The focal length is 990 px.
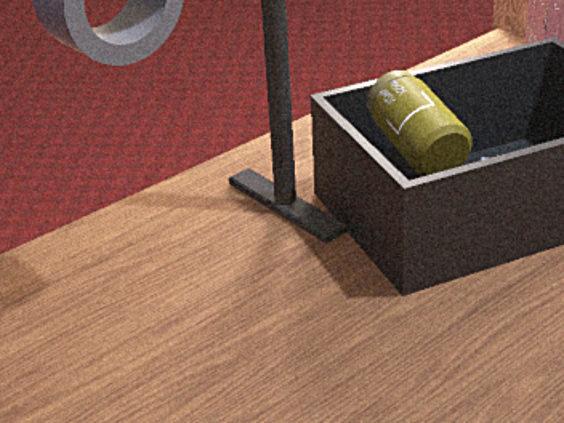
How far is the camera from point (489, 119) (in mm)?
1108

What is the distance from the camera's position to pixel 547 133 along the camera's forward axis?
45.03 inches

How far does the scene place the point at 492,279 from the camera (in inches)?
36.74

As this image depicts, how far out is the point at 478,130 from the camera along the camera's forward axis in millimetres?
1110

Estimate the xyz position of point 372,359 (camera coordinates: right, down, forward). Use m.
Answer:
(0.079, 0.128, 0.850)

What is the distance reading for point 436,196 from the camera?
873 millimetres

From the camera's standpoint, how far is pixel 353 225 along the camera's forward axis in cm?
99.0

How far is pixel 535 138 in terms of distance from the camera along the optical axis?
114.3cm

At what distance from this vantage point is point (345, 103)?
1020 mm

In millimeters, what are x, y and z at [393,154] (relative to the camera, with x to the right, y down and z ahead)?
(113, -58, 995)

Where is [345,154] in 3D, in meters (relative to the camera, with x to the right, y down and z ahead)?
(0.062, -0.056, 0.961)

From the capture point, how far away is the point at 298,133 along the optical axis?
3.898 feet
